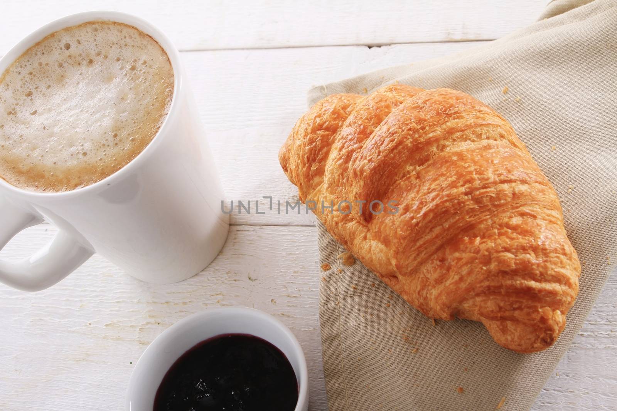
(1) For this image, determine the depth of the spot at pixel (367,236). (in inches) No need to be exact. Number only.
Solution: 12
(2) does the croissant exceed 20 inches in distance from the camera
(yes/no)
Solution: no
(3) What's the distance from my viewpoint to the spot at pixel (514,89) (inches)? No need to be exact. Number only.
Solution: 13
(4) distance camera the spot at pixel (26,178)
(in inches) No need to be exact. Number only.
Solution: 10
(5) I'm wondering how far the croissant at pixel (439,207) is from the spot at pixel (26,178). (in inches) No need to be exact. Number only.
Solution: 7
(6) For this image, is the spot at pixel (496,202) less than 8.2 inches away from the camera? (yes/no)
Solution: no
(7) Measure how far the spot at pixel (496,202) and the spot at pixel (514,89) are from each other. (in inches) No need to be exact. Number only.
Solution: 4
